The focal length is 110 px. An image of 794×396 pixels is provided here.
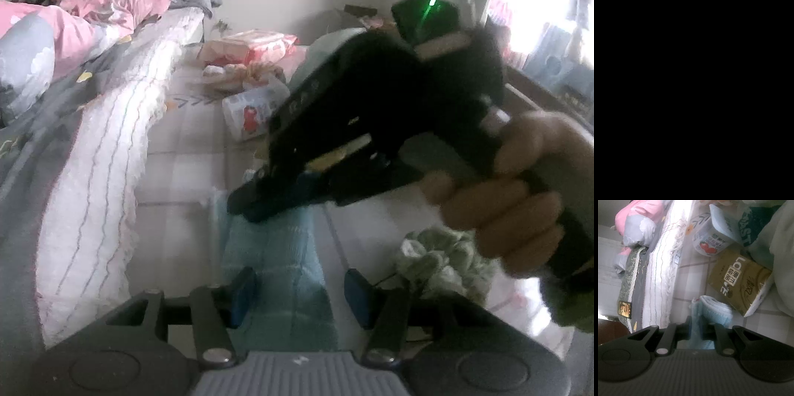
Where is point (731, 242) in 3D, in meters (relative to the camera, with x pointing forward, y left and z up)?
(0.126, -0.045, 0.069)

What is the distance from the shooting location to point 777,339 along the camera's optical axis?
0.310 ft

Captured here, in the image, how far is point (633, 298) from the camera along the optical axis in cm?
45.4

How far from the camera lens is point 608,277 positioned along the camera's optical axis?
199.2 centimetres

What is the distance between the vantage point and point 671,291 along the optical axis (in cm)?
22.9

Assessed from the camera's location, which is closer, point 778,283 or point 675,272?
point 778,283

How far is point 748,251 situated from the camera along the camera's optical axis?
0.406ft

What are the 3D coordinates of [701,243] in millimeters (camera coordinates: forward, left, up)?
(148, -8, 78)

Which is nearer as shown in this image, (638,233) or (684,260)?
(684,260)

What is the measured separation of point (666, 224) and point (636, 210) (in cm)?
34.4

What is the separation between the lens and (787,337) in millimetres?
86

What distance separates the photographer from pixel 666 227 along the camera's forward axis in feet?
0.796

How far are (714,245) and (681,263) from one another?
13.5cm

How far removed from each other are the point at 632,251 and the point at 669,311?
538 millimetres

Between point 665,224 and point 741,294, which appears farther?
point 665,224

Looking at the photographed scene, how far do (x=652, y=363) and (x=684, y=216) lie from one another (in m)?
0.315

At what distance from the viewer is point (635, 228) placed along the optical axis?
406 mm

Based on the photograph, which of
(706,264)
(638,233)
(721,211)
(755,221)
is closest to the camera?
(755,221)

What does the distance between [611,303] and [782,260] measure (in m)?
2.851

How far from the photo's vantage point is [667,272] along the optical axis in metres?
0.220

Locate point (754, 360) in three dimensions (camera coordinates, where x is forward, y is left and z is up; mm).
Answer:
(47, -31, -34)

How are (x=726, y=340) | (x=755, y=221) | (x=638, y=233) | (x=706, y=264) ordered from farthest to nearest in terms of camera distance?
(x=638, y=233)
(x=706, y=264)
(x=755, y=221)
(x=726, y=340)

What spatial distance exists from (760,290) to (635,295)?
47.9 centimetres
